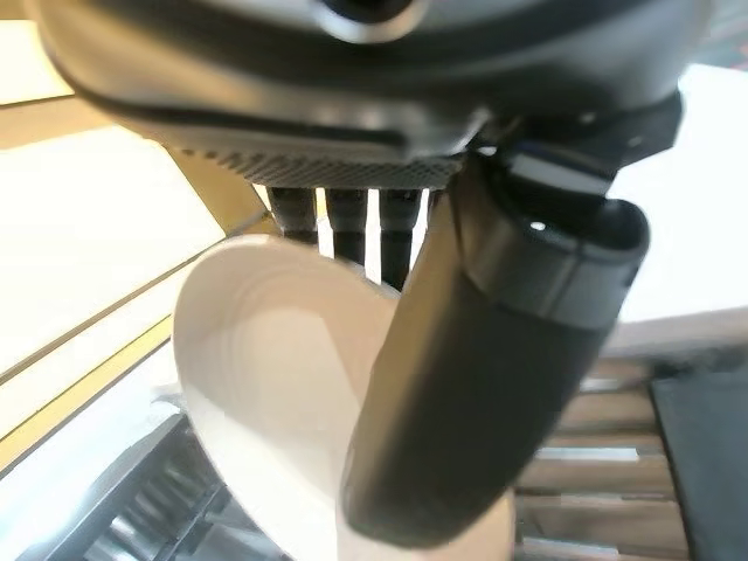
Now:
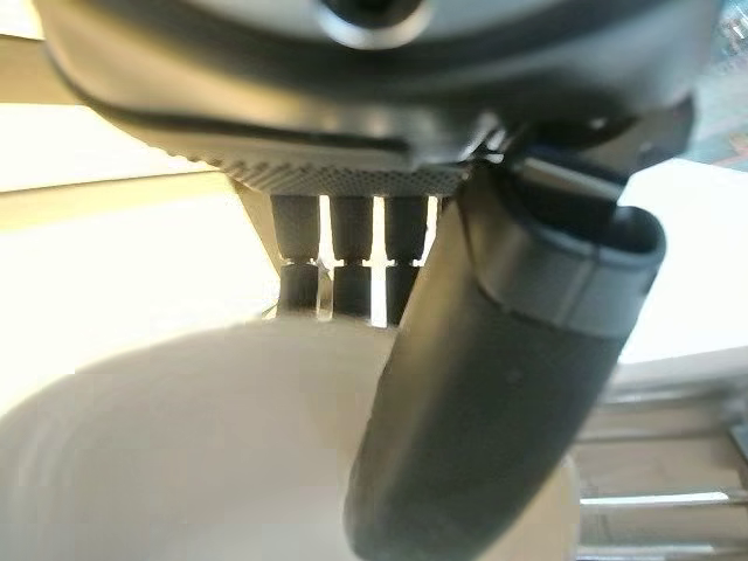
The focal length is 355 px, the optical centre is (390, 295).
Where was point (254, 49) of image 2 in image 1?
on the gripper
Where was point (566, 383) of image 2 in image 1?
on the gripper
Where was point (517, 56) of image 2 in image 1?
on the gripper
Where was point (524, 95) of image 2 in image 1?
on the gripper
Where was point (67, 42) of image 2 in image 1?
on the gripper
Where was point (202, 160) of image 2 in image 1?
on the gripper
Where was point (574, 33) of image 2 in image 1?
on the gripper
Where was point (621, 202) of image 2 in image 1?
on the gripper
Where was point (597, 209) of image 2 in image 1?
on the gripper
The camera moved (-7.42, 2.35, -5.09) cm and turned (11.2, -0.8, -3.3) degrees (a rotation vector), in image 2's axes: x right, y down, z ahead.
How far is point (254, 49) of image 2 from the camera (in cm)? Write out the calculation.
Same point in image 1: it moves with the camera, so can't triangulate
Estimated depth ~ 4.1 cm
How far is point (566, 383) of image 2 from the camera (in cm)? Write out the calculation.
Same point in image 1: it moves with the camera, so can't triangulate
Estimated depth ~ 5.2 cm
